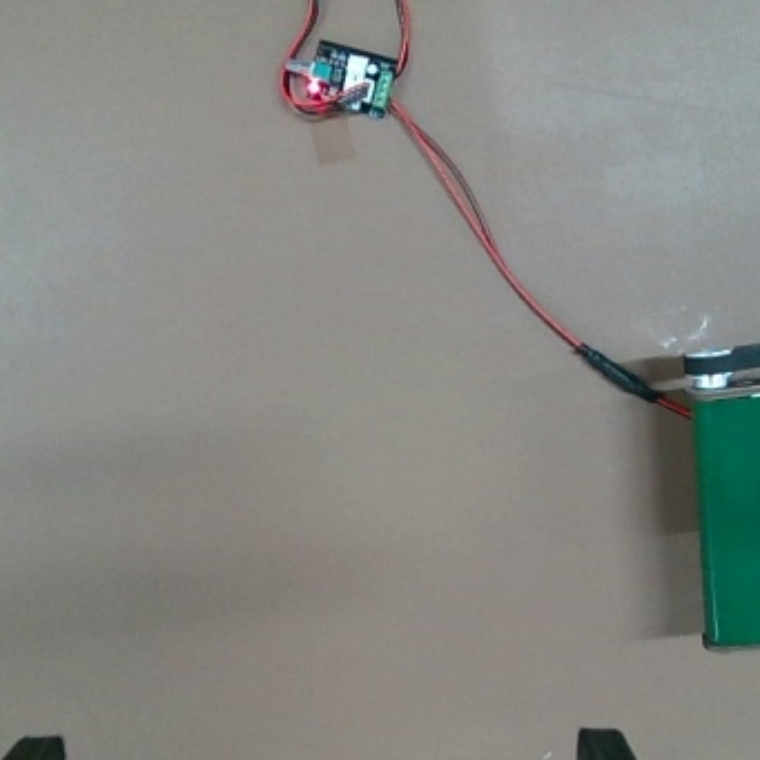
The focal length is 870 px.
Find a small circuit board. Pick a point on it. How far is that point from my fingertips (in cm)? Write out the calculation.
Where the fingertips would meet: pixel (327, 753), depth ≈ 16.4 cm
Small circuit board: pixel (357, 76), depth ≈ 51.6 cm
Ahead = object depth - fingertip depth = 51.6 - 16.4 = 35.2 cm
Right of the fingertips ≈ -0.4 cm
Down from the fingertips ≈ -27.2 cm
Distance = sqrt(ahead^2 + right^2 + down^2) = sqrt(35.2^2 + (-0.4)^2 + (-27.2)^2) = 44.5 cm
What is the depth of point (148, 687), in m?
0.600
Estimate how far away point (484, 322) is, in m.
0.549
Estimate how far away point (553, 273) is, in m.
0.542
